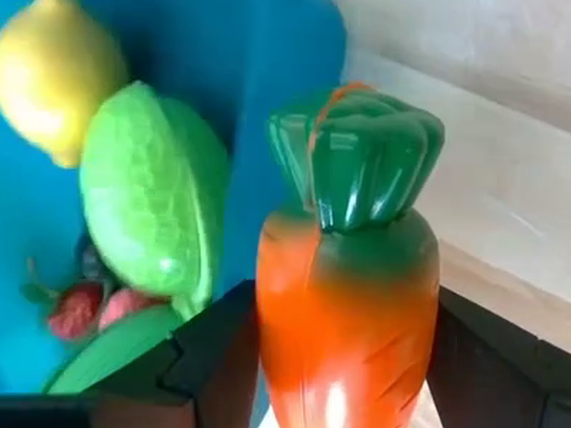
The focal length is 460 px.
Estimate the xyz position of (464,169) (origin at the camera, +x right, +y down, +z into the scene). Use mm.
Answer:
(56, -14, 142)

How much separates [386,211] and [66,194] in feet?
0.570

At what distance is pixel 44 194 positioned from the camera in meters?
0.211

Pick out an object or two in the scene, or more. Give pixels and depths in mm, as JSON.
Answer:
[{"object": "carrot", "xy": [342, 295], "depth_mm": 79}]

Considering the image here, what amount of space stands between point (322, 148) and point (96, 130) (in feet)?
0.306

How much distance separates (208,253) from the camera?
14.0 centimetres

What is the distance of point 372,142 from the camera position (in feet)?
0.255

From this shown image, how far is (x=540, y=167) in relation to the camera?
0.132 meters

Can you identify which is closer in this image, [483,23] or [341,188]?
[341,188]

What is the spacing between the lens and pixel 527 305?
0.144 m

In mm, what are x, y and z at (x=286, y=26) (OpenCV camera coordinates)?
(1, -57, 141)

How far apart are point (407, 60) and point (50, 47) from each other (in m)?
0.111

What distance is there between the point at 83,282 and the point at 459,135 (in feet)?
0.560

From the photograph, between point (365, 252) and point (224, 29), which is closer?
point (365, 252)

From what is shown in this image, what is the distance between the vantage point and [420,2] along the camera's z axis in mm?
137

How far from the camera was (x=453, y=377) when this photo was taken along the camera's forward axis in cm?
8.3

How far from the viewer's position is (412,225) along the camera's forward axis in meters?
0.085

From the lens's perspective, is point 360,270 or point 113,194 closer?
point 360,270
